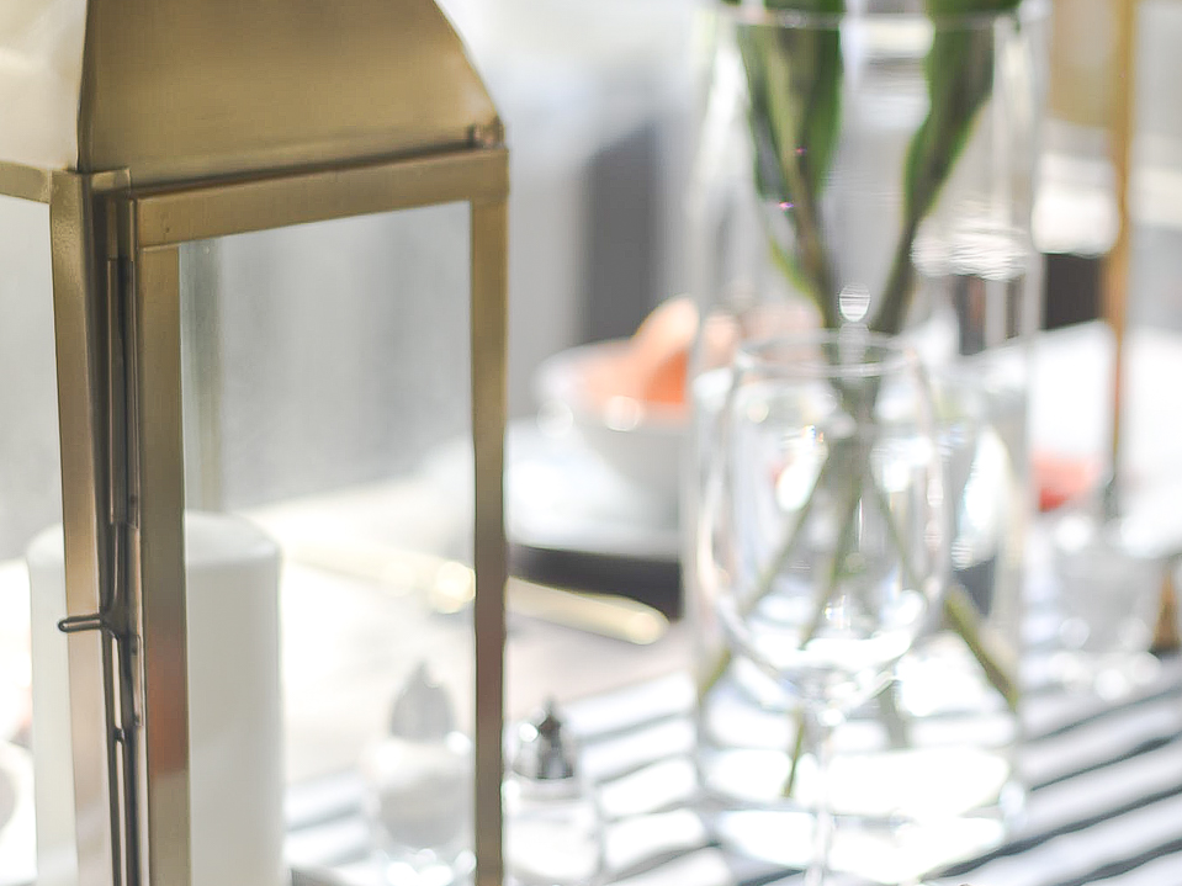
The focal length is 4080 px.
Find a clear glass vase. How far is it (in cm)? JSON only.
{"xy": [939, 272], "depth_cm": 139.4}
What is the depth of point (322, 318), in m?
1.151
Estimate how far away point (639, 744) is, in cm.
146.8
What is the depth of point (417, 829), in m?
1.193
